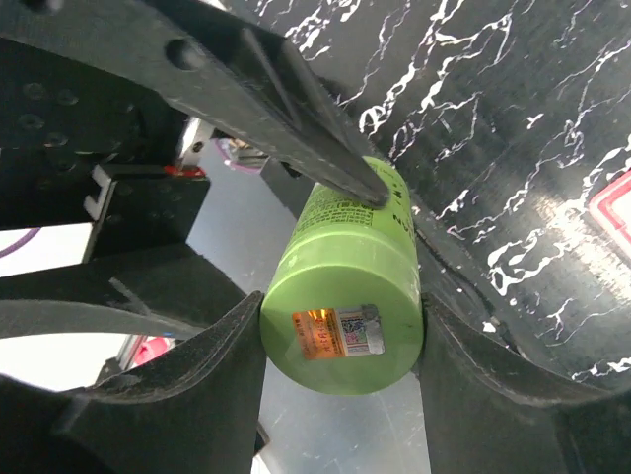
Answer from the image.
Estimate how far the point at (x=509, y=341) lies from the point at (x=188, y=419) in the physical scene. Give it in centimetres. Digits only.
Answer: 41.1
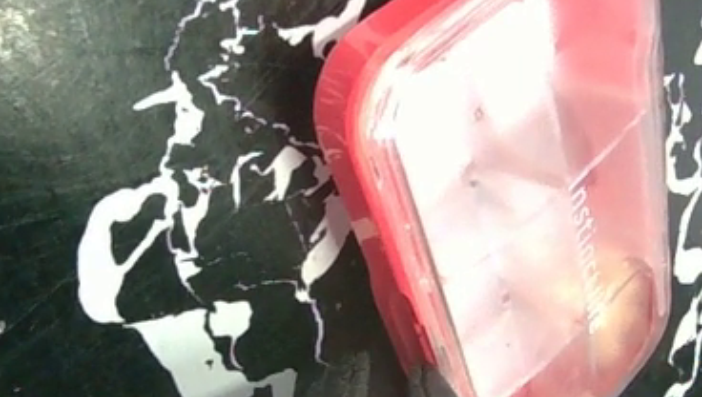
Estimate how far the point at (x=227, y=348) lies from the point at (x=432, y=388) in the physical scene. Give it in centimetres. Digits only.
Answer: 3.5
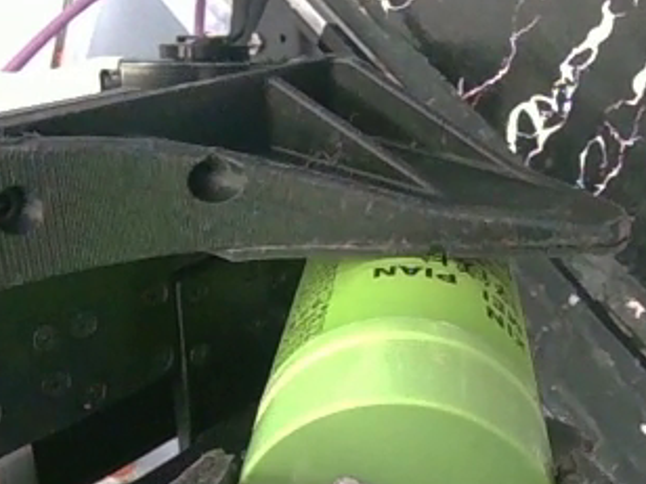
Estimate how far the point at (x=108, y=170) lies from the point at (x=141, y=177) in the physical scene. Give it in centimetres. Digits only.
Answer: 0.6
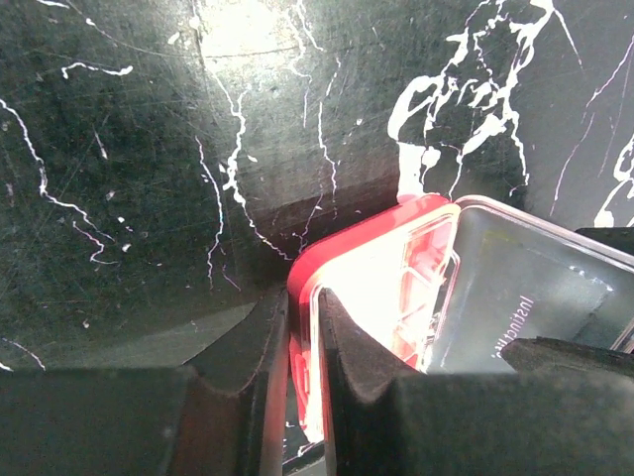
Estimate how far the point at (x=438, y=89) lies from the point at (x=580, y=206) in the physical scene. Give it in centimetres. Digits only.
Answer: 13.8
